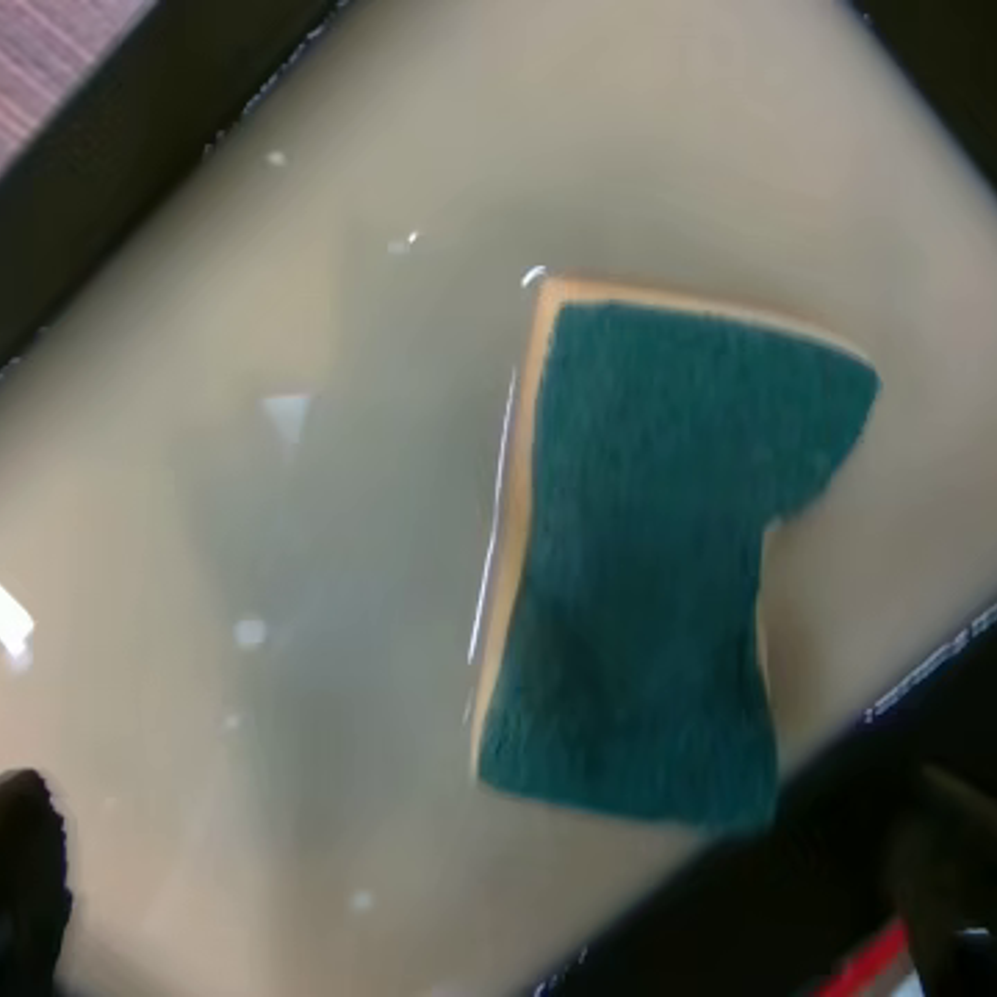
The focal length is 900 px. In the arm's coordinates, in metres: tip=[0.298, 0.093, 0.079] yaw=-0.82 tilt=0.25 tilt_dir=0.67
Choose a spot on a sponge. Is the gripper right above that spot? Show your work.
Sponge: pixel (693, 400)
Where the gripper would land: (465, 579)
Offset right in the picture ≈ 0.036 m
Offset up in the picture ≈ 0.039 m
Picture right, in the arm's axes = (cos(yaw), sin(yaw)) = (cos(-0.82), sin(-0.82)) = (0.682, -0.731)
Picture up, in the arm's axes = (-sin(yaw), cos(yaw)) = (0.731, 0.682)
Move = offset right × picture right + offset up × picture up = 0.036 × (0.682, -0.731) + 0.039 × (0.731, 0.682) = (0.053, 0.000) m
New position = tip + move = (0.298, 0.093) + (0.053, 0.000) = (0.351, 0.093) m
Length of the move = √(0.053² + 0.000²) = 0.053 m
Lined up (within 0.02 m)? 0.053 ≥ 0.02, so no
